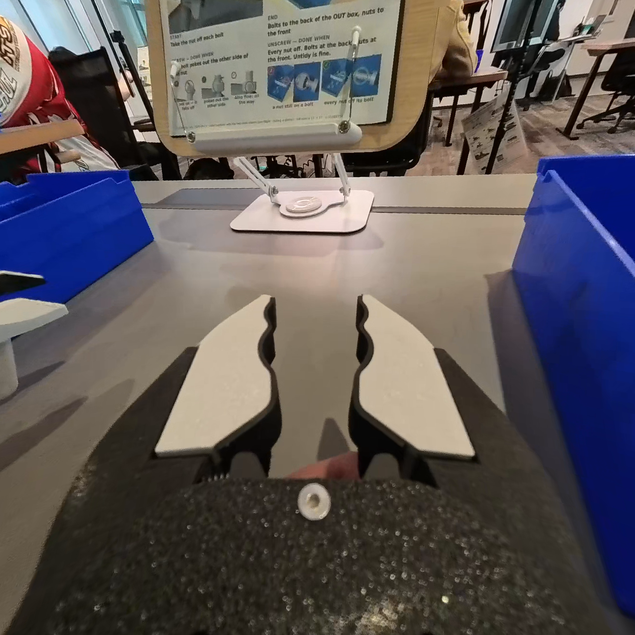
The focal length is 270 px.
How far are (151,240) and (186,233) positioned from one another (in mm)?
55

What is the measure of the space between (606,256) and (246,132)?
1.096 ft

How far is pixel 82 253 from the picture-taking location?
339mm

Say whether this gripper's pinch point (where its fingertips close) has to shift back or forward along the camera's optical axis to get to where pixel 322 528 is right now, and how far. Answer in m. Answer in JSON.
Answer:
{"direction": "back", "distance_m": 0.097}

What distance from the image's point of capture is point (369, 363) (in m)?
0.086

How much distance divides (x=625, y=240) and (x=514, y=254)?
0.085 meters

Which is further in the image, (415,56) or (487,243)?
(487,243)

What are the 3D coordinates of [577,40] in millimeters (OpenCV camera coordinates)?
(3711, -3956, 3801)

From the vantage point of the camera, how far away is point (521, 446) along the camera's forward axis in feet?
0.205

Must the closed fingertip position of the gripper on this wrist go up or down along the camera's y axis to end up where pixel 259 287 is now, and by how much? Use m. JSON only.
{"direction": "up", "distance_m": 0.026}

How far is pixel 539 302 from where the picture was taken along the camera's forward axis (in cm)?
20.9

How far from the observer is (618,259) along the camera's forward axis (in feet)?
0.399

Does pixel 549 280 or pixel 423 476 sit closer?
pixel 423 476

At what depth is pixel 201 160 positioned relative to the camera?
2.551 m

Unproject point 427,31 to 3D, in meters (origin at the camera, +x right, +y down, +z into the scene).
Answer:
(0.105, -0.273, 0.255)

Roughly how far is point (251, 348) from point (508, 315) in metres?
0.245

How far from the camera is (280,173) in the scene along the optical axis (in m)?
2.760

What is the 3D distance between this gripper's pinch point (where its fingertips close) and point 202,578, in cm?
11.5

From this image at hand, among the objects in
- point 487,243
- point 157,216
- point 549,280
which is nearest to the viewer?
point 549,280

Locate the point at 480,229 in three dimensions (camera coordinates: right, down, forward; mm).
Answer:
(219, -119, 358)

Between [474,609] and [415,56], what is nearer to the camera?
[474,609]

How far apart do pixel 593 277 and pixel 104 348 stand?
15.01 inches

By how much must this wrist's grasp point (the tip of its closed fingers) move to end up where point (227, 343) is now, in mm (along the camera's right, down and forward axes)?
(-31, 19, -50)

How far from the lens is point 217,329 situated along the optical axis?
101mm

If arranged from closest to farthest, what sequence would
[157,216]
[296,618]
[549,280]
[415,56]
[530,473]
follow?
[296,618]
[530,473]
[549,280]
[415,56]
[157,216]

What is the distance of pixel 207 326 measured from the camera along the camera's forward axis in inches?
10.71

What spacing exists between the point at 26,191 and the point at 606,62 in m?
6.459
